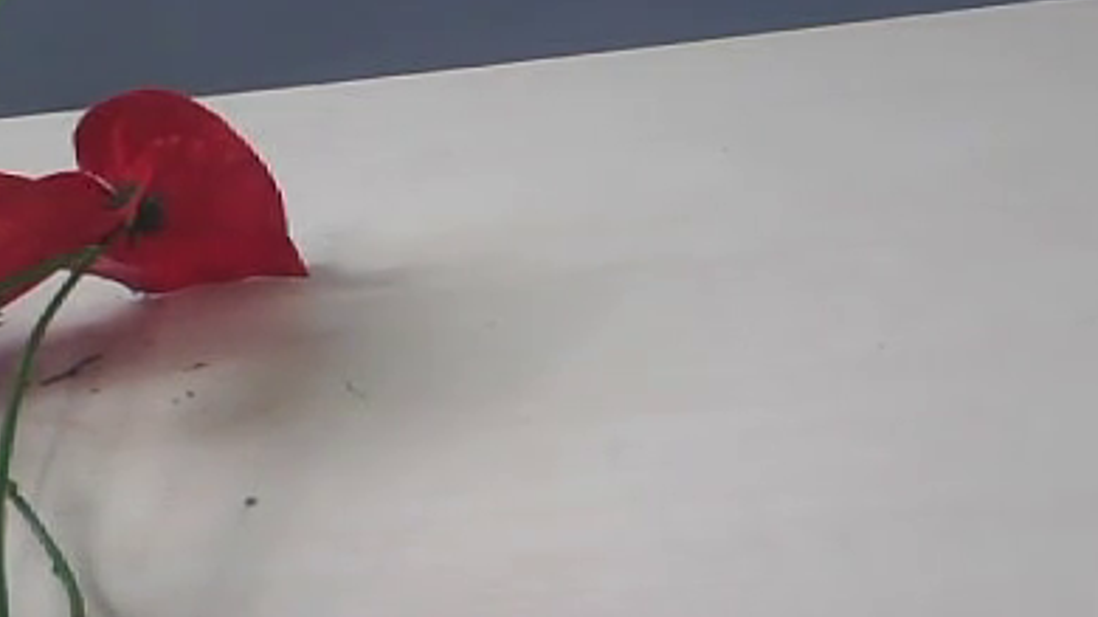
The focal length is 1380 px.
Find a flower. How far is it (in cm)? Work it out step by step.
Location: (209, 221)
Opposite edges: (173, 94), (202, 283)
Size in the image = sqrt((202 - 173)**2 + (283 - 94)**2) = 191 px
True size ~ 7.5 cm
Depth = focal length * true size / size in the image = 1380 * 7.5 / 191 = 54.2 cm
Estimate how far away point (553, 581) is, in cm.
40.4
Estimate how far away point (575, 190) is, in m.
0.604
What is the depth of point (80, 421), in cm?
49.4
